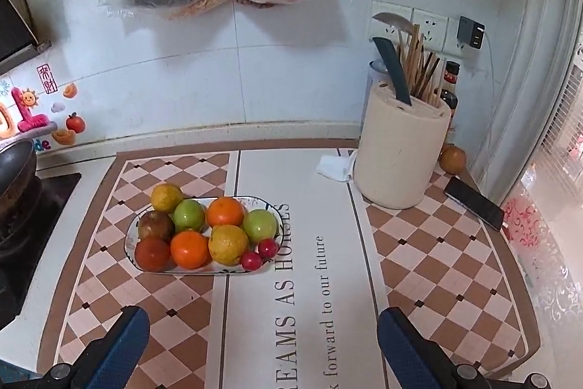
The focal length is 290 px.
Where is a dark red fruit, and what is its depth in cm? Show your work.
Pixel: (153, 254)
Opposite edges: (152, 236), (152, 272)
Span in pixels = 272 − 236 = 36 px
Real span ≈ 5.3 cm
Depth = focal length × real span / span in pixels = 290 × 5.3 / 36 = 42.7 cm
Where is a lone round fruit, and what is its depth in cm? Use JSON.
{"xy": [453, 160], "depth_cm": 55.3}
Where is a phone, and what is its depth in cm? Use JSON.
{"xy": [473, 201], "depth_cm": 51.6}
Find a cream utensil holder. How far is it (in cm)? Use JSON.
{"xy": [402, 151], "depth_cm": 43.1}
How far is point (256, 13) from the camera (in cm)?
44.9
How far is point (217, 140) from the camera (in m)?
0.676
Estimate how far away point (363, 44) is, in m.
0.489
